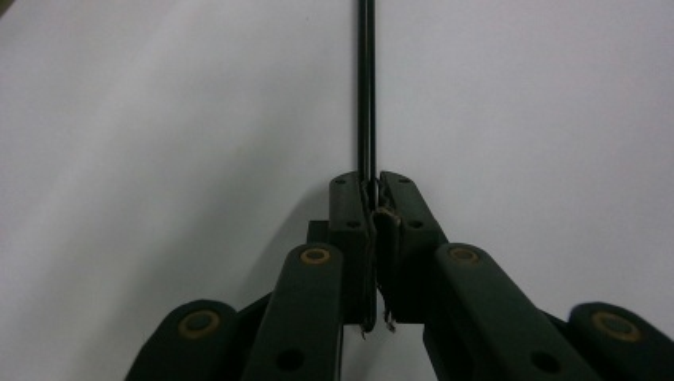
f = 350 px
Question: From this vantage point, how far off is the thin black pen at x=366, y=88?
[A] 11.6 centimeters
[B] 6.5 centimeters
Answer: A

Question: Distance of the point at x=62, y=48 from the lens?
[A] 4.8 centimeters
[B] 11.7 centimeters
[C] 7.5 centimeters
[D] 18.3 centimeters
Answer: B

Question: Need depth of the point at x=212, y=132 from the camera.
[A] 23.7 centimeters
[B] 11.5 centimeters
Answer: B

Question: Depth estimate for the point at x=282, y=253, please.
[A] 11.1 centimeters
[B] 23.9 centimeters
Answer: A

Question: Distance, the thin black pen at x=366, y=88 to the point at x=577, y=280?
[A] 9.3 centimeters
[B] 5.1 centimeters
Answer: A

Question: What distance is there between the point at x=282, y=253 and the point at x=579, y=256?
[A] 9.7 centimeters
[B] 2.0 centimeters
[C] 0.9 centimeters
[D] 4.4 centimeters
Answer: A

Question: What distance is there between the point at x=80, y=323 and the point at x=62, y=48?
[A] 28.1 centimeters
[B] 9.2 centimeters
[C] 16.1 centimeters
[D] 49.1 centimeters
Answer: B

